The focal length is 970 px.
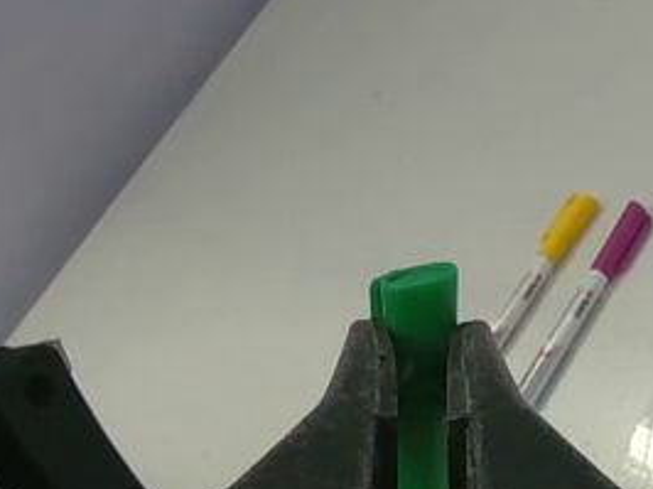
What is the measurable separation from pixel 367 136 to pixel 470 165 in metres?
0.106

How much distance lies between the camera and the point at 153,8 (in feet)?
2.811

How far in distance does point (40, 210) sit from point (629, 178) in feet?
1.701

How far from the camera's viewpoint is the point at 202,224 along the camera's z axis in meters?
0.710

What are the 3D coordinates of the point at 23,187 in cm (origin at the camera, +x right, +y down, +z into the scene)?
(-24.4, -4.6, 81.2)

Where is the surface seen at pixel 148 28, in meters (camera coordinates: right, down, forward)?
(-0.152, -0.187, 0.856)

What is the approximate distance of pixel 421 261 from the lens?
54.1 centimetres

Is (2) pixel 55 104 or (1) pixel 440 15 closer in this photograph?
(1) pixel 440 15

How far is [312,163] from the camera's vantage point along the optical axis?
67.1 centimetres

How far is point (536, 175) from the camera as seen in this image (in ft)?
1.723

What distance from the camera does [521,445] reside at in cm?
9.3

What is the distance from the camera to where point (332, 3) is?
80.5 centimetres

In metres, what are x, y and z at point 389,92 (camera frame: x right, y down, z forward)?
(0.045, -0.106, 0.670)

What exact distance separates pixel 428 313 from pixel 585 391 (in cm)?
30.5

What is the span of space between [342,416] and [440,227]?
0.449 m

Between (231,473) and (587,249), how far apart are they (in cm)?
22.5

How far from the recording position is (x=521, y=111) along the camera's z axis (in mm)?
567

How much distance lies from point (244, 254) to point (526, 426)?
56.1 cm

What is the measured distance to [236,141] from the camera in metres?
0.758

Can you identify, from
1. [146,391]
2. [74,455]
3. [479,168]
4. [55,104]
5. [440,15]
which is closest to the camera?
[74,455]

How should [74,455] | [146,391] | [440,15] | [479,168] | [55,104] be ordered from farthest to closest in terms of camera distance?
[55,104] > [440,15] > [146,391] > [479,168] > [74,455]

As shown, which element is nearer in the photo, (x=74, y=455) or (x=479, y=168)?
(x=74, y=455)

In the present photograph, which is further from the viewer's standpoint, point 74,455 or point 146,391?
point 146,391
